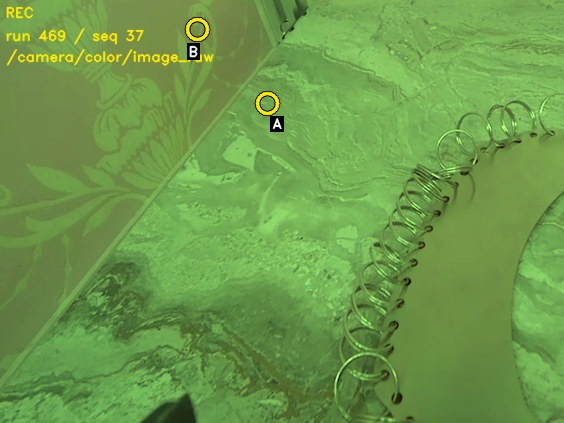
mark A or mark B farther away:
mark B
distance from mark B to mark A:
12.3 cm
